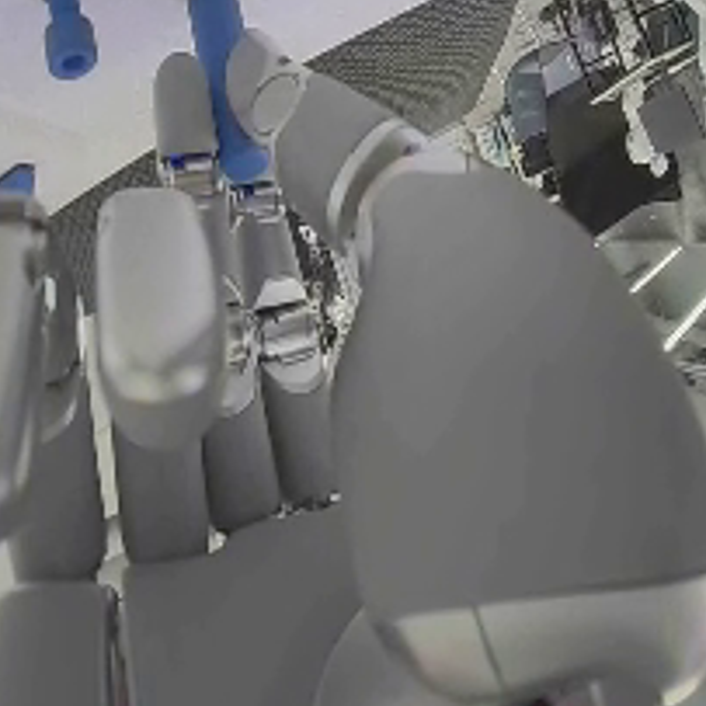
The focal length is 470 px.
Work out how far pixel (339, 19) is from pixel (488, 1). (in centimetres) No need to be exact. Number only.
12
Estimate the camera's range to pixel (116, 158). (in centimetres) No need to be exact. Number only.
22
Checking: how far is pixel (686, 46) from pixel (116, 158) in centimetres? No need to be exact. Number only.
274
